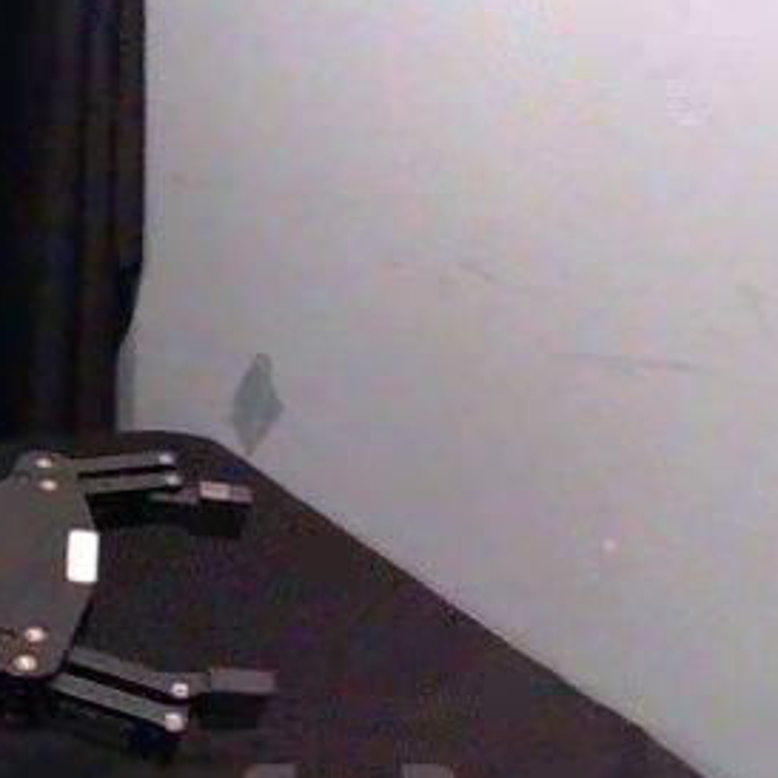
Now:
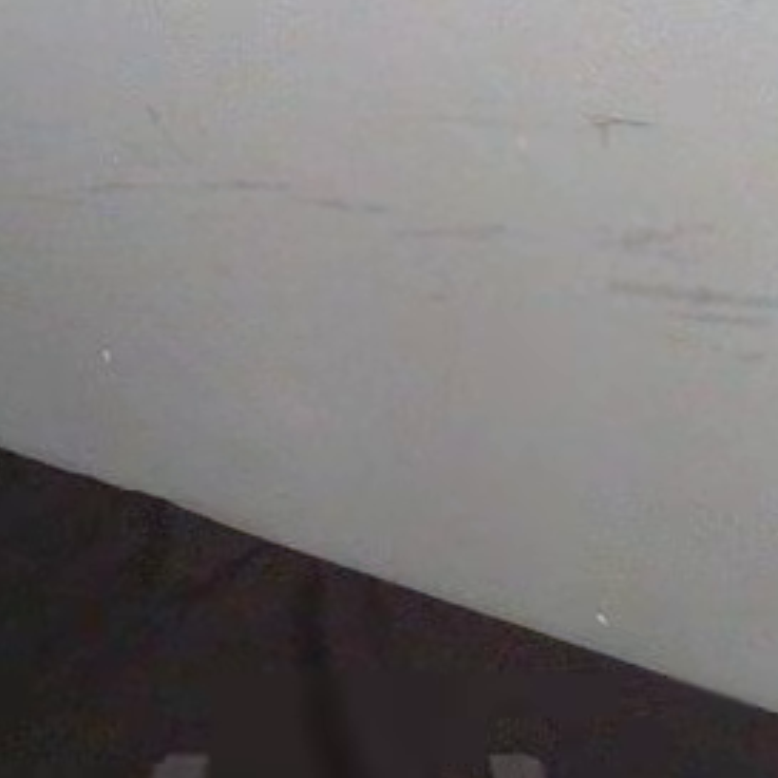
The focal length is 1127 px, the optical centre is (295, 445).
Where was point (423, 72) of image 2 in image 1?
out of view
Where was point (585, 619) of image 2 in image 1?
out of view
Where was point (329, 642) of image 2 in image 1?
out of view
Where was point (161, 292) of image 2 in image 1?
[702, 492]
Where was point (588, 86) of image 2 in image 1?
out of view
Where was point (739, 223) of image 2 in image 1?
out of view
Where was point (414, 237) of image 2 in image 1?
out of view
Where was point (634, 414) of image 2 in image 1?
out of view
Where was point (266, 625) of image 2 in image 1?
out of view
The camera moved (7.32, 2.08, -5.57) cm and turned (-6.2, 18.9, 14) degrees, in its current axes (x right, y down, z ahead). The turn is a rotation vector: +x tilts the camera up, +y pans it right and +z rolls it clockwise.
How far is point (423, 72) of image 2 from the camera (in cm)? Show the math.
Same point in image 1: out of view, so can't triangulate
Depth ~ 44.3 cm
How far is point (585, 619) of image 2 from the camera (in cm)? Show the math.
Same point in image 1: out of view, so can't triangulate
Depth ~ 49.0 cm
